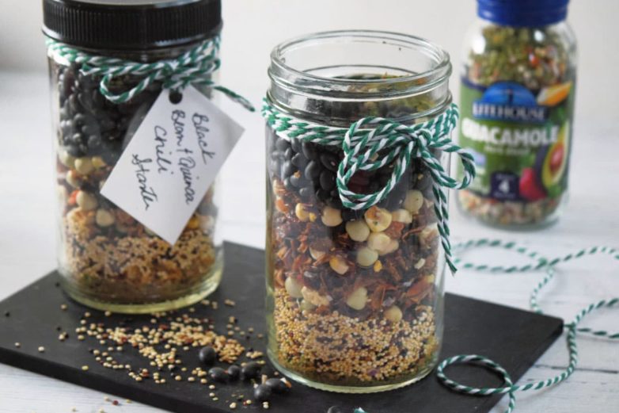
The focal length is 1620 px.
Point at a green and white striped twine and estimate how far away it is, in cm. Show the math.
Position in the image: (384, 151)
Opposite edges: (262, 115), (469, 181)
Size in pixels = √((469 − 262)² + (181 − 115)²) = 217 px
Real size ≈ 10.1 cm
Distance = focal length × real size ÷ size in pixels = 1620 × 10.1 ÷ 217 = 75.4 cm
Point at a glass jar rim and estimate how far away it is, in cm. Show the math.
Position in the image: (346, 83)
Opposite edges: (271, 61), (450, 63)
Size in pixels = √((450 − 271)² + (63 − 61)²) = 179 px
Real size ≈ 8.6 cm
Distance = focal length × real size ÷ size in pixels = 1620 × 8.6 ÷ 179 = 77.8 cm
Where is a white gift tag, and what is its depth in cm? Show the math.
Position in the image: (172, 162)
Opposite edges: (135, 219), (210, 101)
Size in pixels = √((210 − 135)² + (219 − 101)²) = 140 px
Real size ≈ 7.3 cm
Distance = focal length × real size ÷ size in pixels = 1620 × 7.3 ÷ 140 = 84.5 cm
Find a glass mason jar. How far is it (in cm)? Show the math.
Position in the image: (339, 250)
Opposite edges: (351, 389), (355, 31)
Size in pixels = √((355 − 351)² + (389 − 31)²) = 358 px
Real size ≈ 17.2 cm
Distance = focal length × real size ÷ size in pixels = 1620 × 17.2 ÷ 358 = 77.8 cm
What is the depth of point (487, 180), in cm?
101.2
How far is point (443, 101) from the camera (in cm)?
78.0
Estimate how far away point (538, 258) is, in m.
0.97
